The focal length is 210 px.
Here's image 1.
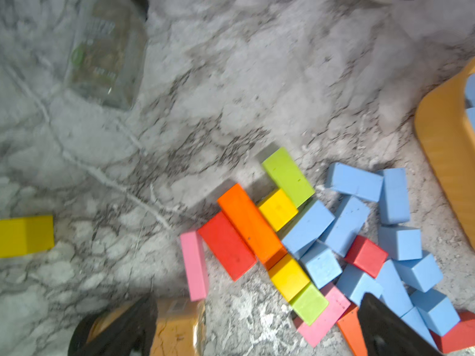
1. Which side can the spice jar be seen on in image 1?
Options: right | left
left
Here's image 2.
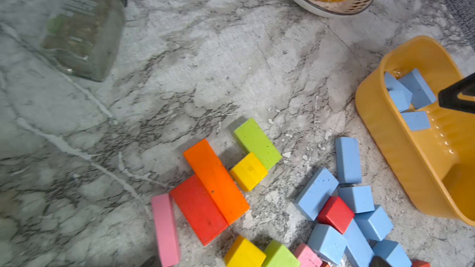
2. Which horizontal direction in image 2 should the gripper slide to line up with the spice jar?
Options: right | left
left
